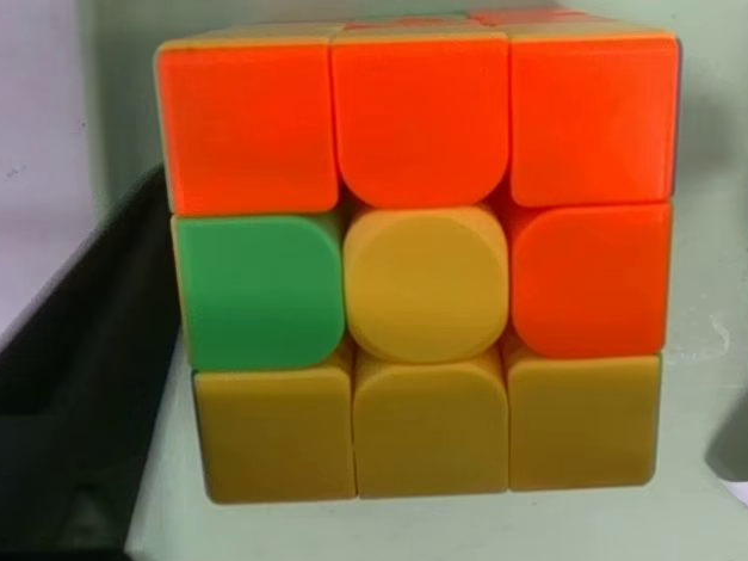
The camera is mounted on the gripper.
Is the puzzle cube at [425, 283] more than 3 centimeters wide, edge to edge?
No.

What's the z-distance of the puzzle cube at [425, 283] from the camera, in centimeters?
8.7

